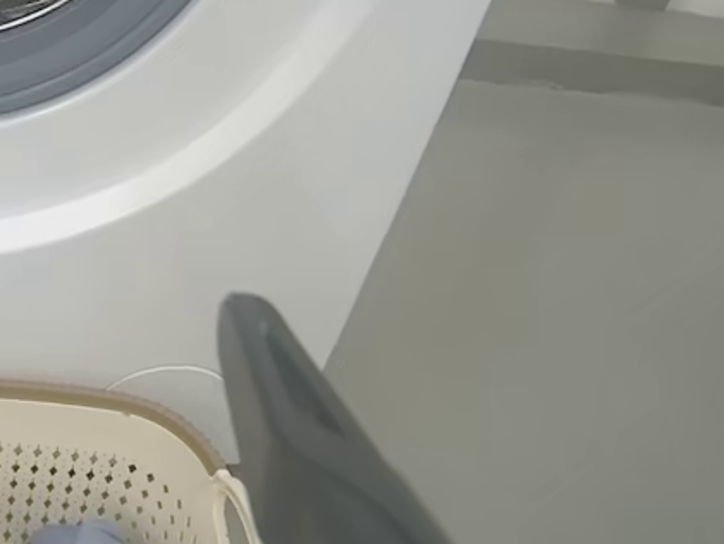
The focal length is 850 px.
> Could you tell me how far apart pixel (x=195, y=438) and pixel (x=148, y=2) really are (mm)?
252 mm.
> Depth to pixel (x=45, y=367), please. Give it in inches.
20.3 in.
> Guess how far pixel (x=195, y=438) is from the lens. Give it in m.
0.503 m.
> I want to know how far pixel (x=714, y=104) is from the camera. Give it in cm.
159.3 cm.
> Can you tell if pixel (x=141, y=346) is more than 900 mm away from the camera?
No.
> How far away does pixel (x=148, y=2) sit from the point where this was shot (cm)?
39.7 cm.
